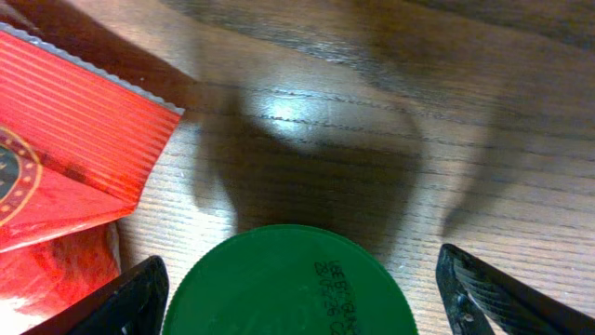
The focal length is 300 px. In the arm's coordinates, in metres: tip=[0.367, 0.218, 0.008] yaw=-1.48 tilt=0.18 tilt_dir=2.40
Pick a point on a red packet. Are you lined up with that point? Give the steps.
Red packet: at (87, 127)
Where the gripper would land: (294, 277)
Offset right in the image ≈ -0.052 m
Offset up in the image ≈ 0.049 m
Image right, in the arm's axes = (cos(yaw), sin(yaw)) = (cos(-1.48), sin(-1.48)) = (0.091, -0.996)
Image up, in the arm's axes = (-sin(yaw), cos(yaw)) = (0.996, 0.091)
Move = offset right * image right + offset up * image up = -0.052 * (0.091, -0.996) + 0.049 * (0.996, 0.091) = (0.044, 0.056) m
New position = tip + move = (0.367, 0.218) + (0.044, 0.056) = (0.411, 0.274) m
Length of the move = sqrt(0.044^2 + 0.056^2) = 0.071 m
Lined up (within 0.02 m)? 0.071 >= 0.02, so no
